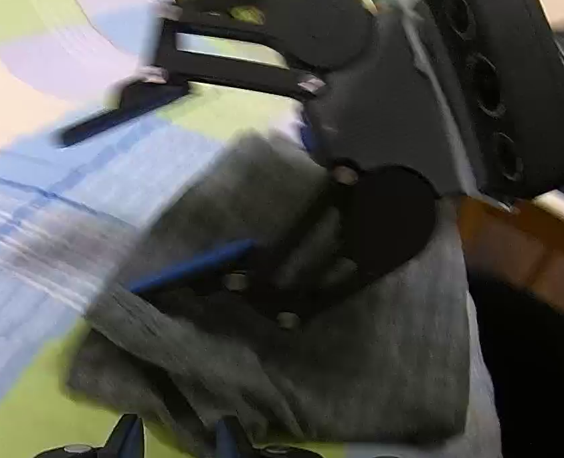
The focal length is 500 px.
### Calculate the distance from point x=287, y=13 to point x=256, y=265. Use inches. No need to be exact.
4 in

### Tell me the distance from the camera to point x=362, y=79. Use inches. No need to be exact.
7 in

### Between point x=56, y=266 and point x=446, y=184, which is at greater depth?
point x=56, y=266

### depth check: point x=457, y=120 vs point x=256, y=265, which is farther
point x=256, y=265

### what depth is point x=287, y=13 at
Use inches. No need to be exact.
7 in

### distance camera point x=368, y=136
Use inches. No need to be exact.
7 in

